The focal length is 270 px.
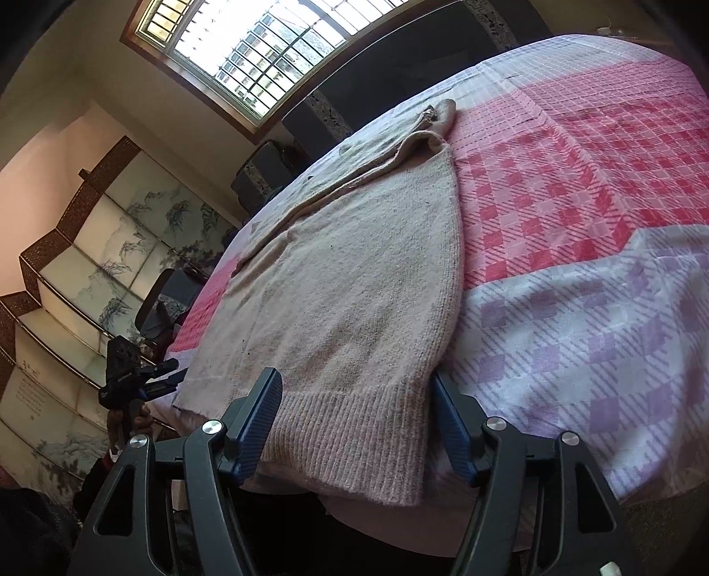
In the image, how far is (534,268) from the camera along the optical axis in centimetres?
11.4

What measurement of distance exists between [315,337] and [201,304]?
24.32 inches

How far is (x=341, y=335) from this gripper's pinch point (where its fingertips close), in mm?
48

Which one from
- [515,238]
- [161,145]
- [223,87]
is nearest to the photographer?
[515,238]

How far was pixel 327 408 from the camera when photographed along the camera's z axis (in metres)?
0.143

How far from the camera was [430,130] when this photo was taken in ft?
0.823

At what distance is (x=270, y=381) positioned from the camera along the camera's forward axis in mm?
112

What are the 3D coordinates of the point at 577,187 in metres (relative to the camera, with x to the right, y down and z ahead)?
(0.131, -0.068, 0.111)

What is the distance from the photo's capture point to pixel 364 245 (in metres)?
0.222

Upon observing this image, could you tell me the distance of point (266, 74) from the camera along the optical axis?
1.338m

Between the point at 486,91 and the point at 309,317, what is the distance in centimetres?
39.4

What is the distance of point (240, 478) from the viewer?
6.4 cm

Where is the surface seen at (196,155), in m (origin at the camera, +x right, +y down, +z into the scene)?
(-1.297, -1.211, 1.732)

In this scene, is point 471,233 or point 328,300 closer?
point 471,233

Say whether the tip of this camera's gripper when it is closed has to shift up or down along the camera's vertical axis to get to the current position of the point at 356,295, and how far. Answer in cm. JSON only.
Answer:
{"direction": "up", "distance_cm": 4.2}

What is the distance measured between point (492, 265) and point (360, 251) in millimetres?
113

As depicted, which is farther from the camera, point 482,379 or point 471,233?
point 471,233

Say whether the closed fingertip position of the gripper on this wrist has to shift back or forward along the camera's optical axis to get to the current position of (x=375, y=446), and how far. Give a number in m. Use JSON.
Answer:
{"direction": "back", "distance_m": 0.020}

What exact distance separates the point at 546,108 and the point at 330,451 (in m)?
0.328

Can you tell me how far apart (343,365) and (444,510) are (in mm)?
96

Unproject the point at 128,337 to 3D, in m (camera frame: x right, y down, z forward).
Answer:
(-1.610, 0.241, 1.457)

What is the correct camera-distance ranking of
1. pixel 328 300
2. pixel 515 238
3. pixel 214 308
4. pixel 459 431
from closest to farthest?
pixel 459 431, pixel 515 238, pixel 328 300, pixel 214 308

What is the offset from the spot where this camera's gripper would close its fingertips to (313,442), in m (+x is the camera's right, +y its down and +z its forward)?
(-0.023, 0.039, 0.006)

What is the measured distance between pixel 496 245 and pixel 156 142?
2658 millimetres

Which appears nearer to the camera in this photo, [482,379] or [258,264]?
[482,379]

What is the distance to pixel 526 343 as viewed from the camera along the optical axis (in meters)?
0.100

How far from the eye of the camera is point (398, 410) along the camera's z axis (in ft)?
0.363
